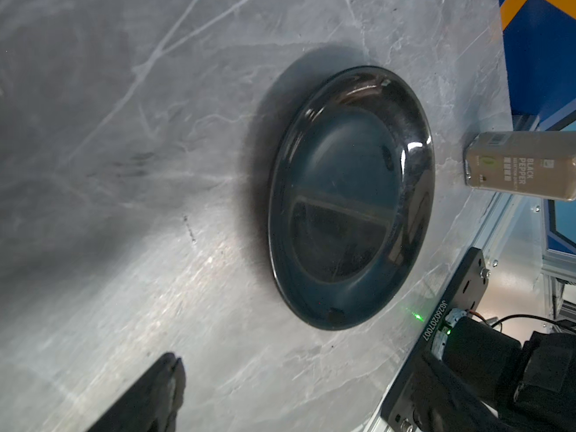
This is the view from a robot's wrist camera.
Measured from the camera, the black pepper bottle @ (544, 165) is 0.231 m away.
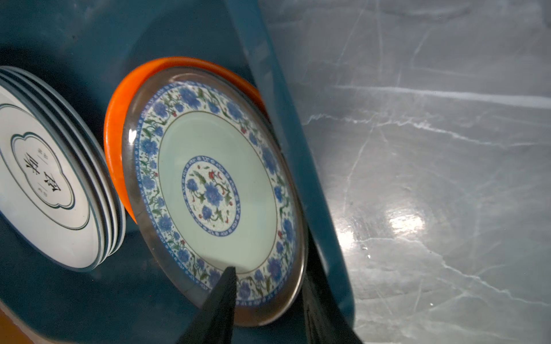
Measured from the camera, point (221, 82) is 0.095 m away.
